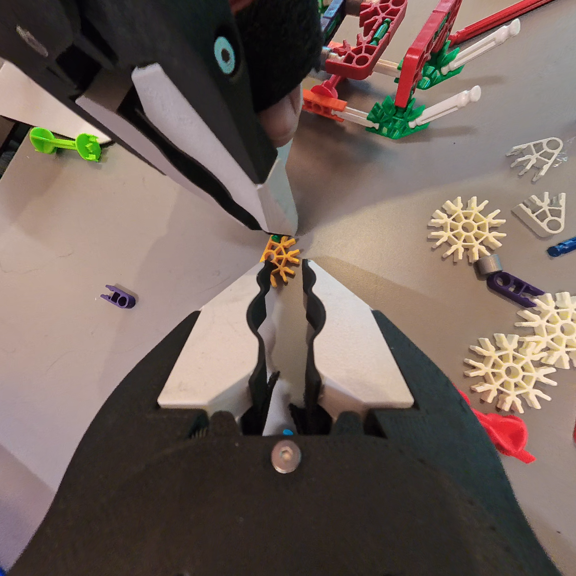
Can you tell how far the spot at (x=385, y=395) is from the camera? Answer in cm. 6.4 centimetres
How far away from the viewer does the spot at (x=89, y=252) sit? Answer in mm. 184 millimetres
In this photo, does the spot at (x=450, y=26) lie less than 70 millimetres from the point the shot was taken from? nope
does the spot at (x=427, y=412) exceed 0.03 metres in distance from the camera yep
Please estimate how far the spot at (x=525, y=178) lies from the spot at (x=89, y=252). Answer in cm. 29.4 centimetres
